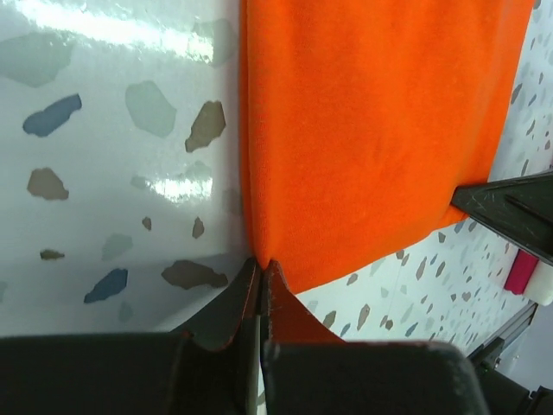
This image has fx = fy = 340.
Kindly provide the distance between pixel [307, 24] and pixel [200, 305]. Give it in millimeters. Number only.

121

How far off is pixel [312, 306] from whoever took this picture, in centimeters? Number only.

19.5

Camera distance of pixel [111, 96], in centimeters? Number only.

9.9

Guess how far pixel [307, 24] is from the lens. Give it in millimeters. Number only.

126

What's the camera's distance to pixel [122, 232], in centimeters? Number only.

11.3

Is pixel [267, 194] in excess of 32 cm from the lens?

No

